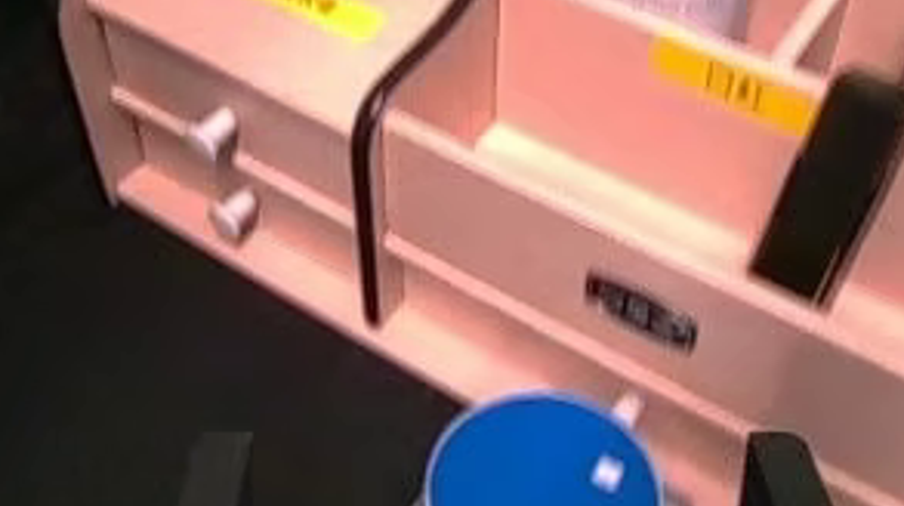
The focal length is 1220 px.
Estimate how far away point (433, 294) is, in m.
0.35
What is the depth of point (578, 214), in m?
0.29
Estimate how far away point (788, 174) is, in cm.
28.9
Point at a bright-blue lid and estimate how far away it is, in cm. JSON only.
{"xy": [544, 495], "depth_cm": 27.2}
